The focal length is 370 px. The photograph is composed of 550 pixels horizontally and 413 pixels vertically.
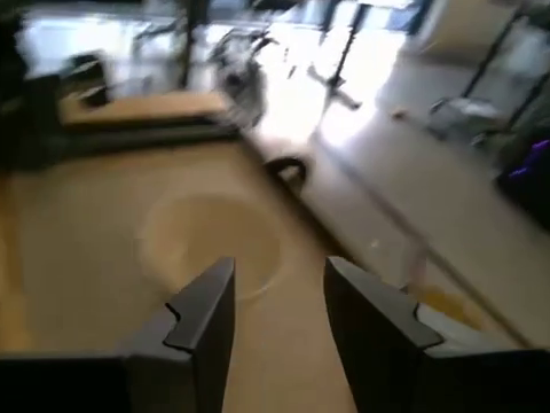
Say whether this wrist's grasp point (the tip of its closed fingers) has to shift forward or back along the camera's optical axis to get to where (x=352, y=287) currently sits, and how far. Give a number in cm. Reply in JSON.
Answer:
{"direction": "back", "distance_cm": 2.4}

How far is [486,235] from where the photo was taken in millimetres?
2327

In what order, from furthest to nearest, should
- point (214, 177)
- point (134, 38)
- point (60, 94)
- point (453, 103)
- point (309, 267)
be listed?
point (453, 103) > point (134, 38) > point (214, 177) > point (309, 267) > point (60, 94)

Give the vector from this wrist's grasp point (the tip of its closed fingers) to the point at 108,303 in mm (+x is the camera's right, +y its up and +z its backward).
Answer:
(-179, -83, -270)

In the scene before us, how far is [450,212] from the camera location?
2419 millimetres

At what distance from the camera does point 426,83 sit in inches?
158.03

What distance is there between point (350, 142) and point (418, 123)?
936 mm

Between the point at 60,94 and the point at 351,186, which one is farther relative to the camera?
the point at 351,186

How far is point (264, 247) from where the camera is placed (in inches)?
16.79

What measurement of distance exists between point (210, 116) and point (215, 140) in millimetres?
63

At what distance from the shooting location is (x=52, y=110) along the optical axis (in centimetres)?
34.0

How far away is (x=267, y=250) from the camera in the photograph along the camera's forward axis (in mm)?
423

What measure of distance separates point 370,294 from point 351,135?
2.827 m

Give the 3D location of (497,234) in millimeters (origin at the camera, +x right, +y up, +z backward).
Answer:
(1365, -173, -2368)

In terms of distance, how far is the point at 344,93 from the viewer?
330.0 centimetres

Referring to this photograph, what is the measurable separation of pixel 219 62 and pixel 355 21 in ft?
4.006

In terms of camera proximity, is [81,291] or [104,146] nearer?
[81,291]

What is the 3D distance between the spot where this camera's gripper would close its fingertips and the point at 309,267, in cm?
39.2

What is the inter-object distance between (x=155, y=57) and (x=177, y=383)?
322.5 centimetres

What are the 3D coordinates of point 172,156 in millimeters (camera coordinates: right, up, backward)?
(-167, 81, -594)

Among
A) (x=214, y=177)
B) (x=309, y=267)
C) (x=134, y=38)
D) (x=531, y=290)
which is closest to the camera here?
(x=309, y=267)

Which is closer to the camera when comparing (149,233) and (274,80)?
(149,233)

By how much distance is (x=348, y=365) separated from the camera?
0.088 meters

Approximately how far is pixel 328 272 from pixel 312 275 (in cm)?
39.1

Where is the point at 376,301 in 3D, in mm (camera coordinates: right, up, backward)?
(21, -19, -78)

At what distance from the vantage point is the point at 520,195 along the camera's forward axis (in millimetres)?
2716

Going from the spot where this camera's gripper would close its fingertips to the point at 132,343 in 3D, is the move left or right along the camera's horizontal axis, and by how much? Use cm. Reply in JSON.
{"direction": "left", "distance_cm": 2.7}
